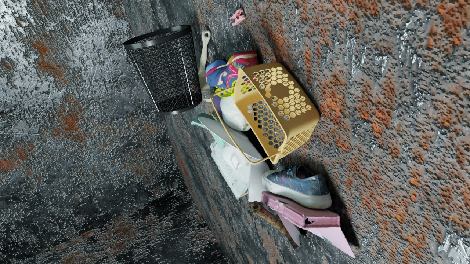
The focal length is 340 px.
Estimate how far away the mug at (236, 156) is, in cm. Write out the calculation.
Edges: (226, 144), (244, 165)
Physical span ≈ 9.2 cm
Apparent span = sqrt((244 - 226)^2 + (165 - 144)^2) = 28 px
Depth = focal length * physical span / apparent span = 340 * 9.2 / 28 = 111.7 cm
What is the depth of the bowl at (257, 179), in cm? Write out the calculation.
Edges: (261, 162), (258, 201)
Physical span ≈ 12.0 cm
Apparent span = sqrt((261 - 258)^2 + (201 - 162)^2) = 39 px
Depth = focal length * physical span / apparent span = 340 * 12.0 / 39 = 104.6 cm
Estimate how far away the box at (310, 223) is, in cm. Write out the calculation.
Edges: (262, 192), (355, 258)
Physical span ≈ 26.9 cm
Apparent span = sqrt((355 - 262)^2 + (258 - 192)^2) = 114 px
Depth = focal length * physical span / apparent span = 340 * 26.9 / 114 = 80.2 cm
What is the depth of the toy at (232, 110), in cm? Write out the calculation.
Edges: (222, 97), (241, 131)
Physical span ≈ 11.6 cm
Apparent span = sqrt((241 - 222)^2 + (131 - 97)^2) = 39 px
Depth = focal length * physical span / apparent span = 340 * 11.6 / 39 = 101.1 cm
